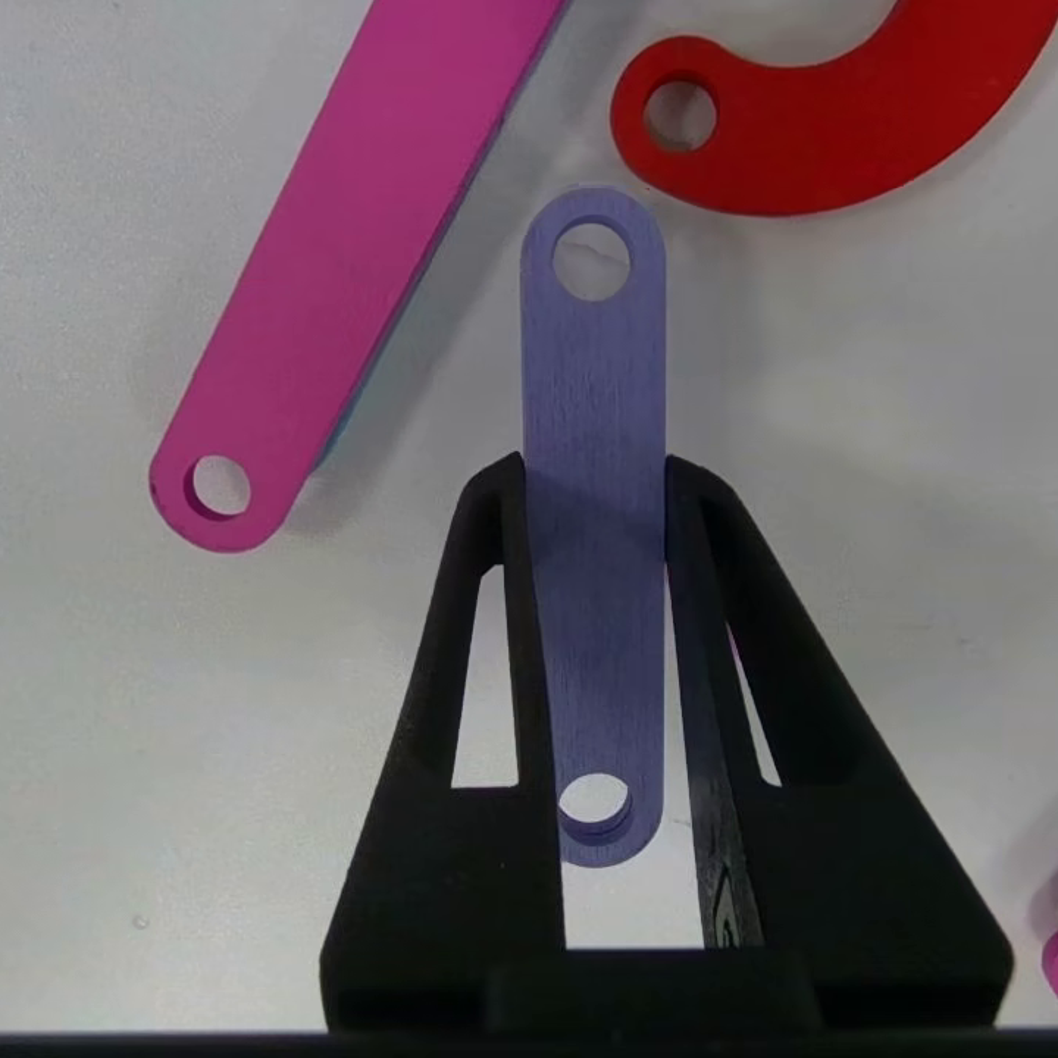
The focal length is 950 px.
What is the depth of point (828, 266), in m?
0.133
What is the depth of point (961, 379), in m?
0.136
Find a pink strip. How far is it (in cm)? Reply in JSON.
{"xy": [341, 266], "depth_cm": 12.5}
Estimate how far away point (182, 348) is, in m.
0.140
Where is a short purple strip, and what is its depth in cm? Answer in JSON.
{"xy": [592, 515], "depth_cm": 11.9}
